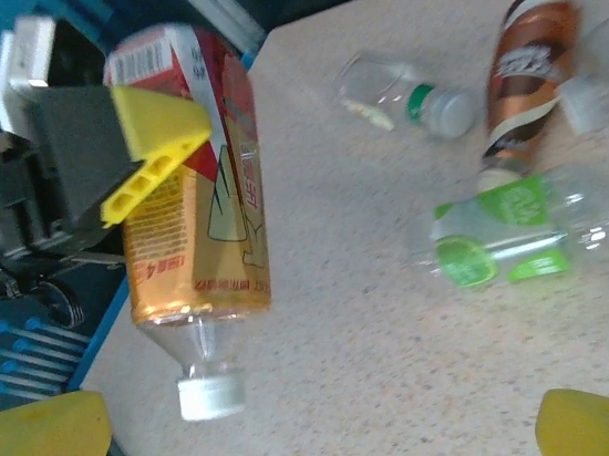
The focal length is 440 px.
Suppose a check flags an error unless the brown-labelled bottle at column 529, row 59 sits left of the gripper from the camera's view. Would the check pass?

no

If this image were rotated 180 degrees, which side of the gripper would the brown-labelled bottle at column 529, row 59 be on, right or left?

left

